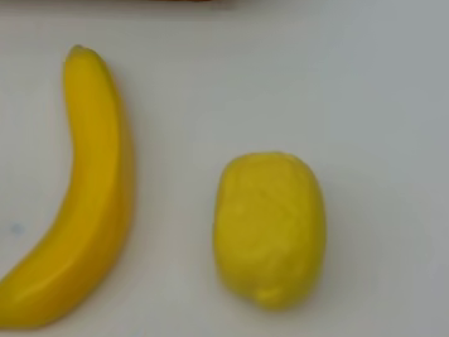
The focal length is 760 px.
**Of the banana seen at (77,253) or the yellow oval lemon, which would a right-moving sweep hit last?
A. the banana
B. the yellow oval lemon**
B. the yellow oval lemon

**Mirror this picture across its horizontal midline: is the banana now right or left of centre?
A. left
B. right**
A. left

